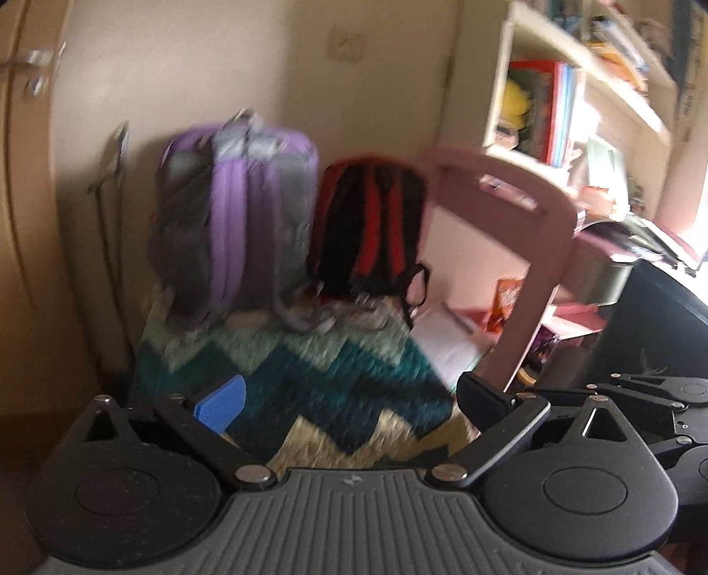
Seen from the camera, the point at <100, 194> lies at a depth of 57 cm.
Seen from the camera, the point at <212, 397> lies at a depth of 10 cm.
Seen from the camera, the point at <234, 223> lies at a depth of 54 cm.
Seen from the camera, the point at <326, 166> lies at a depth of 79 cm.
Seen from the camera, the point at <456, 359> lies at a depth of 88 cm.
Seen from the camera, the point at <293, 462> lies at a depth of 48 cm.
